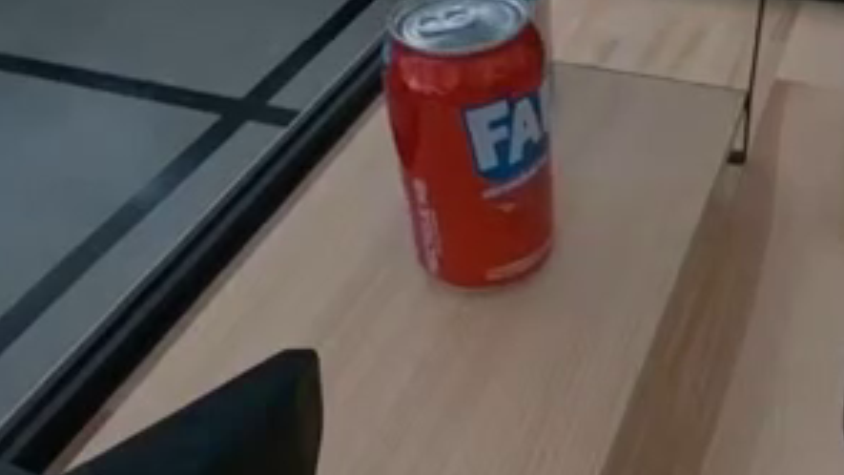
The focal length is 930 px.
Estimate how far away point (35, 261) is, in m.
1.91
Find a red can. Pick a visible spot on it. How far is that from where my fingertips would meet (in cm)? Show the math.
Where the fingertips would meet: at (609, 406), depth: about 11.0 cm
Red can: at (464, 67), depth: about 35.6 cm
Forward = object depth - fingertip depth = 35.6 - 11.0 = 24.6 cm
Right of the fingertips: about -3.3 cm
Down from the fingertips: about -8.7 cm
Straight-line distance = sqrt(forward^2 + right^2 + down^2) = sqrt(24.6^2 + (-3.3)^2 + (-8.7)^2) = 26.3 cm
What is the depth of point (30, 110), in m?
2.39
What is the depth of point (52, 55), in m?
2.60
